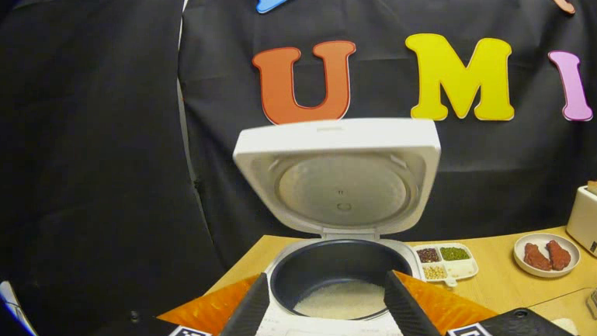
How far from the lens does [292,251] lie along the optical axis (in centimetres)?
38.6

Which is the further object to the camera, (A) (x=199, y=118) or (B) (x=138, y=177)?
(A) (x=199, y=118)

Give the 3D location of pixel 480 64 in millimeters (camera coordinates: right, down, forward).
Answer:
(536, -366, 539)

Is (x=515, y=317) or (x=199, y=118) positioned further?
(x=199, y=118)

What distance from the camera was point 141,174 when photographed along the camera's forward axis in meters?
0.670

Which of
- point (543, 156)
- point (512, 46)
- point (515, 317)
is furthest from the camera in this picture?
point (543, 156)

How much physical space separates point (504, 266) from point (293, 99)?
79.9 cm

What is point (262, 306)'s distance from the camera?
0.400 ft

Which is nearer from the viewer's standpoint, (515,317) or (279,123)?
(515,317)

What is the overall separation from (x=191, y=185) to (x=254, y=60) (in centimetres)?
52.9

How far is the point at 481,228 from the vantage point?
657mm

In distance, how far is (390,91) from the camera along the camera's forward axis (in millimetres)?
658

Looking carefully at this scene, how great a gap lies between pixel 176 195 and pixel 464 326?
0.866 m

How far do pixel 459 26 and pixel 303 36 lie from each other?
1.640 ft

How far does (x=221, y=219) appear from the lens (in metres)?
0.910

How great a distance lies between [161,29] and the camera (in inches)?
25.22

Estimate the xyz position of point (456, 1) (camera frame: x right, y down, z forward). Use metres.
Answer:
(0.476, -0.626, 0.499)

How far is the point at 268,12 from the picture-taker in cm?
69.2

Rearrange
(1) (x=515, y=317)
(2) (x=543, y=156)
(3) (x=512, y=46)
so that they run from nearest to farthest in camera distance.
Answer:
(1) (x=515, y=317) < (3) (x=512, y=46) < (2) (x=543, y=156)

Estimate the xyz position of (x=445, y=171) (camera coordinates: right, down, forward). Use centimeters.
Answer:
(44.2, 1.2, 65.9)

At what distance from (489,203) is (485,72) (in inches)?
19.17

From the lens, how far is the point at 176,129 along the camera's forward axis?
2.544 ft

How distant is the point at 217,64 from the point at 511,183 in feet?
3.580
